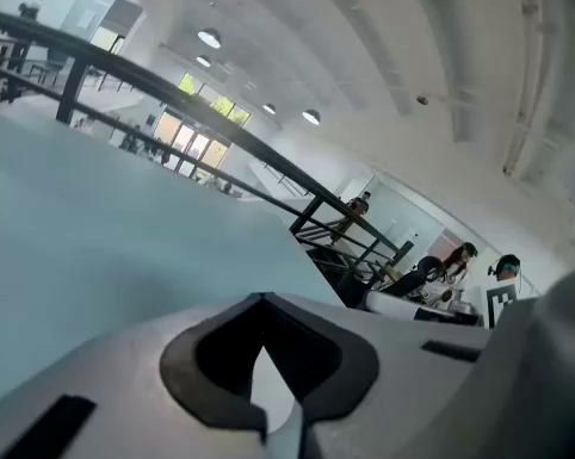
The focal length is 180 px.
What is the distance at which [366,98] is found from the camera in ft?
13.476

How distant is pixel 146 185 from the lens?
40.2 cm

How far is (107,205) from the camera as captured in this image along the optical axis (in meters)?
0.265

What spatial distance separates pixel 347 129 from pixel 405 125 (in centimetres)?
179.2

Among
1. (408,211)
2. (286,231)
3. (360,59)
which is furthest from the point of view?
(408,211)

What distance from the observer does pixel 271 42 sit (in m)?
3.384

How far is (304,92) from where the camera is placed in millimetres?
5296

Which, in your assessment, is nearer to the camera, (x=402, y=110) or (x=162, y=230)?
(x=162, y=230)

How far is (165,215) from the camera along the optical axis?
384 millimetres

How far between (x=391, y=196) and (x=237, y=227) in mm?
6333

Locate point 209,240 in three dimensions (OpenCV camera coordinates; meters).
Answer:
(-0.201, 0.031, 0.443)

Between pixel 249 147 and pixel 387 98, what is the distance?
4.877 m

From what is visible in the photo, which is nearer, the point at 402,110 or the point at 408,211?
the point at 402,110

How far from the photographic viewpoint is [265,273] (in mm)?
505

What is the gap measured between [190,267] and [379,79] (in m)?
4.990

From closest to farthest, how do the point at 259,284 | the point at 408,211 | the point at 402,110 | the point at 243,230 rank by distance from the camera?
the point at 259,284 < the point at 243,230 < the point at 402,110 < the point at 408,211

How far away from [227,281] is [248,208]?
1.566 ft

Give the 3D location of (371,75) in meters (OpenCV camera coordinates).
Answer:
(2.082, -3.414, 3.156)

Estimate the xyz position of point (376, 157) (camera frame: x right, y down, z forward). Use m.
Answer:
(2.309, -1.752, 4.235)

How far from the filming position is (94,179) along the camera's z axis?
26.8cm

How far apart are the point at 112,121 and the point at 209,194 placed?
1.649 feet

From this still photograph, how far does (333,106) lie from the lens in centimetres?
537.3

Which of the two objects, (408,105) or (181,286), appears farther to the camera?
(408,105)
